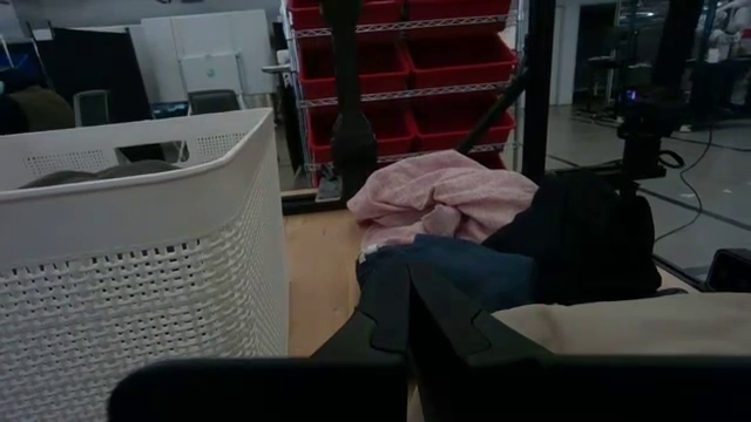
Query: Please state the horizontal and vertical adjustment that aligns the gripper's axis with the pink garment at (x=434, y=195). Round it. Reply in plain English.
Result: In the gripper's own frame, pointing the fingers straight at the pink garment at (x=434, y=195) calls for a shift of 7 cm to the right and 10 cm down.
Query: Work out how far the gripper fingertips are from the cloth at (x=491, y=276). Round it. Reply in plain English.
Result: The cloth at (x=491, y=276) is located 23 cm from the end effector's fingertips.
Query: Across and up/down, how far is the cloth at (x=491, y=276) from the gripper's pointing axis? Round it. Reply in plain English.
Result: Aligning the claw with the cloth at (x=491, y=276) in the gripper frame takes 8 cm to the right and 10 cm down.
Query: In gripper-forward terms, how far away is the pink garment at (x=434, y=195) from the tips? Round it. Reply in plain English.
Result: Depth-wise, along the approach, the pink garment at (x=434, y=195) lies in front of the fingers by 41 cm.
